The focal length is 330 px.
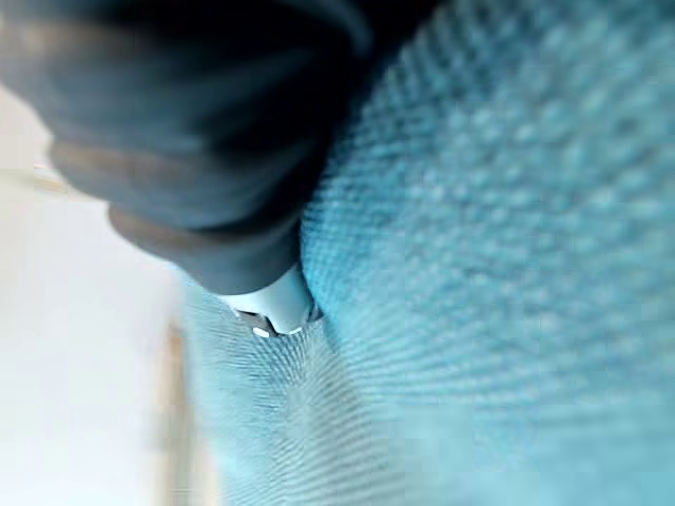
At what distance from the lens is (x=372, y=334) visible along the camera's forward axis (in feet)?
0.238

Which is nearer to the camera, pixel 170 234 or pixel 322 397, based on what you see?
pixel 170 234

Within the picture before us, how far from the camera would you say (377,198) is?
0.205ft

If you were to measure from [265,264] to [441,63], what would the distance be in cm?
5.4

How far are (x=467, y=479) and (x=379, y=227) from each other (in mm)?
45

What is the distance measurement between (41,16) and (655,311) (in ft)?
0.253

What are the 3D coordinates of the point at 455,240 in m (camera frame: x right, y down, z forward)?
(0.020, -0.004, 0.050)

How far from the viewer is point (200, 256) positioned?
0.235 feet

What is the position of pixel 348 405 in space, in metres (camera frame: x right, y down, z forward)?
(0.007, 0.034, 0.082)

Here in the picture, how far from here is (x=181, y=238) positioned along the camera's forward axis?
0.069 m

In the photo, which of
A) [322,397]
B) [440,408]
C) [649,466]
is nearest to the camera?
[649,466]

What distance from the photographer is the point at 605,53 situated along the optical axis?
37mm

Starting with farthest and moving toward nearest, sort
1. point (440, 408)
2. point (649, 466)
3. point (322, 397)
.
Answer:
1. point (322, 397)
2. point (440, 408)
3. point (649, 466)

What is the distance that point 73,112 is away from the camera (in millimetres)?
45

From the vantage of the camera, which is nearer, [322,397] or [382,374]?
[382,374]

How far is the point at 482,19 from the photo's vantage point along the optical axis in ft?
0.137

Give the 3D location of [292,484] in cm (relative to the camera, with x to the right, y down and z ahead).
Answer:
(-0.9, 6.6, 10.3)

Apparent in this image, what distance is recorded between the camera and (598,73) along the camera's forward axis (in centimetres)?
3.8

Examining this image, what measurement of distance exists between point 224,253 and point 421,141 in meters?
0.045

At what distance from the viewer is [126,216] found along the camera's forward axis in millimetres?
70

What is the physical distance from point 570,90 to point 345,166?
0.122 ft

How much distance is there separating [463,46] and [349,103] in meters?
0.023

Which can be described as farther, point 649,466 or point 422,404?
point 422,404
